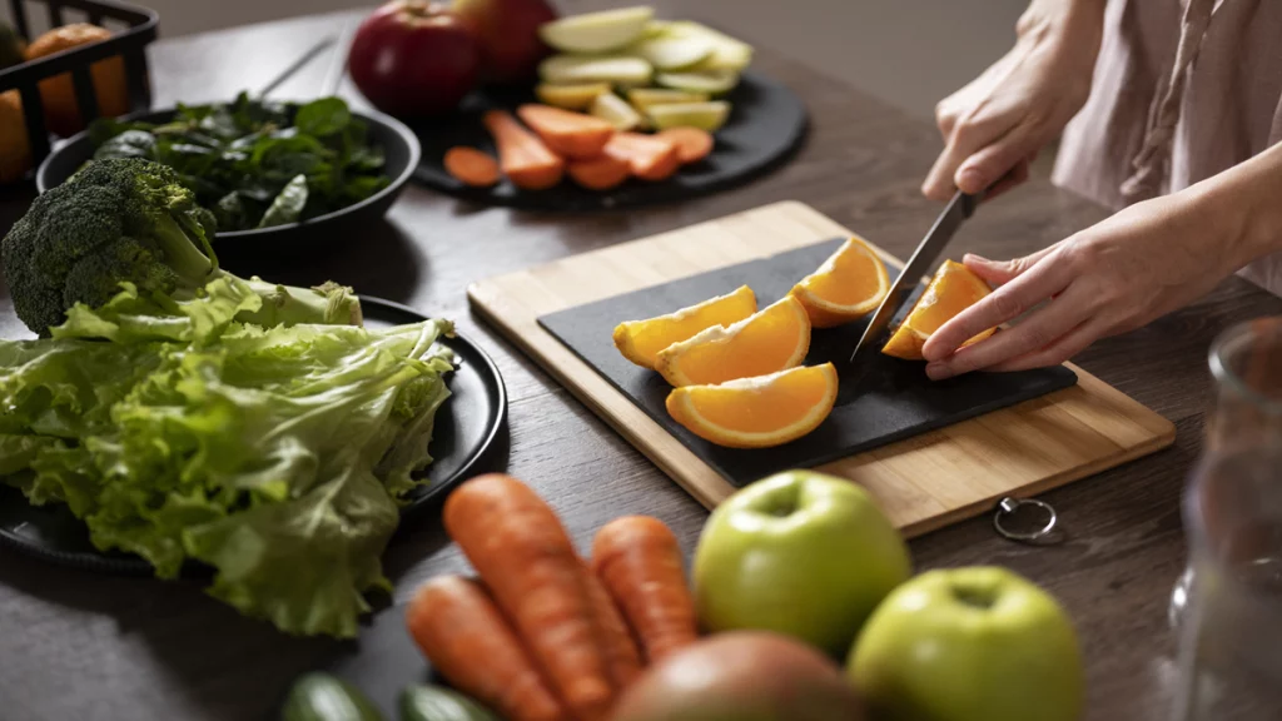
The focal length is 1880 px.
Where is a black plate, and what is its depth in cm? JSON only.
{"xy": [858, 401], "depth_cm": 91.3}
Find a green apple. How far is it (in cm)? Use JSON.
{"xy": [796, 561], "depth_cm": 72.0}
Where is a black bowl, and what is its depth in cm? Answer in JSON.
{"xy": [278, 237], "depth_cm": 102.7}
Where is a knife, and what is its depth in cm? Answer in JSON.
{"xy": [914, 272], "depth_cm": 100.5}
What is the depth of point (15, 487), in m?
0.85
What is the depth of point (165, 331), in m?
0.84
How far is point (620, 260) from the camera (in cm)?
107.3
